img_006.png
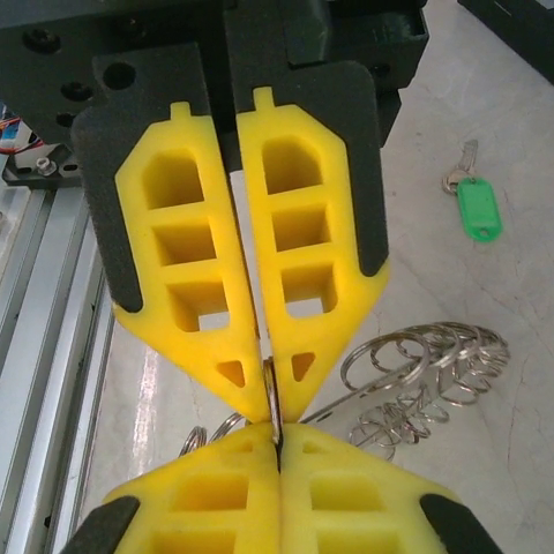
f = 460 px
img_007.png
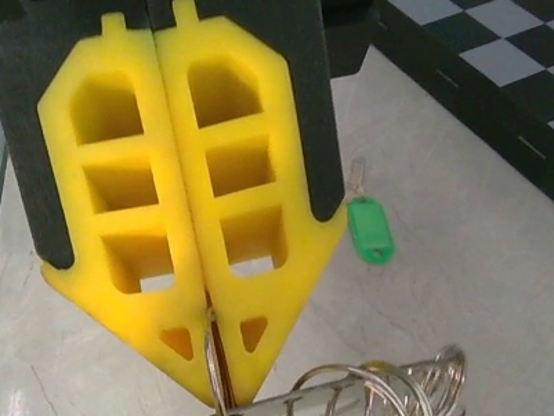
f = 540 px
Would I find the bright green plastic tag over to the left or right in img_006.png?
right
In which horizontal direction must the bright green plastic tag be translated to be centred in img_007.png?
left
